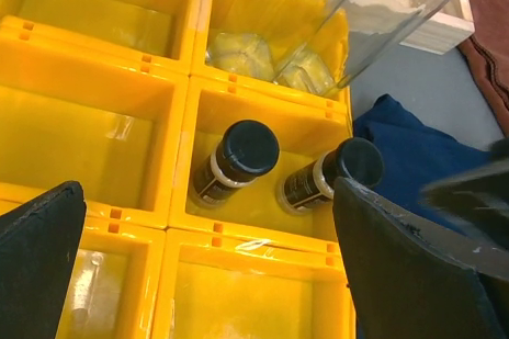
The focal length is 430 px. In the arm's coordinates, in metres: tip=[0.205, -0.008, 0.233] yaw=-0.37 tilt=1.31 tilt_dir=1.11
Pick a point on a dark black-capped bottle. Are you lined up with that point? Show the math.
Dark black-capped bottle: pixel (246, 155)
Where the gripper would land, going straight down: (127, 262)
Error right in the picture ≈ 0.064 m
Error up in the picture ≈ 0.062 m
Picture right, in the arm's axes = (cos(yaw), sin(yaw)) = (cos(-0.37), sin(-0.37)) = (0.932, -0.362)
Picture up, in the arm's axes = (-sin(yaw), cos(yaw)) = (0.362, 0.932)
Move = error right × picture right + error up × picture up = 0.064 × (0.932, -0.362) + 0.062 × (0.362, 0.932) = (0.082, 0.035) m
Target = tip + move = (0.205, -0.008) + (0.082, 0.035) = (0.287, 0.027) m
Distance to move = √(0.082² + 0.035²) = 0.089 m
Lined up (within 0.02 m)? 0.089 ≥ 0.02, so no
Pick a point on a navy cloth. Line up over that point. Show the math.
Navy cloth: pixel (421, 156)
Where the gripper would land, going straight down: (127, 262)
Error right in the picture ≈ 0.293 m
Error up in the picture ≈ 0.116 m
Picture right, in the arm's axes = (cos(yaw), sin(yaw)) = (cos(-0.37), sin(-0.37)) = (0.932, -0.362)
Picture up, in the arm's axes = (-sin(yaw), cos(yaw)) = (0.362, 0.932)
Move = error right × picture right + error up × picture up = 0.293 × (0.932, -0.362) + 0.116 × (0.362, 0.932) = (0.315, 0.002) m
Target = tip + move = (0.205, -0.008) + (0.315, 0.002) = (0.520, -0.006) m
Distance to move = √(0.315² + 0.002²) = 0.315 m
Lined up before the move (within 0.02 m)? 0.315 ≥ 0.02, so no
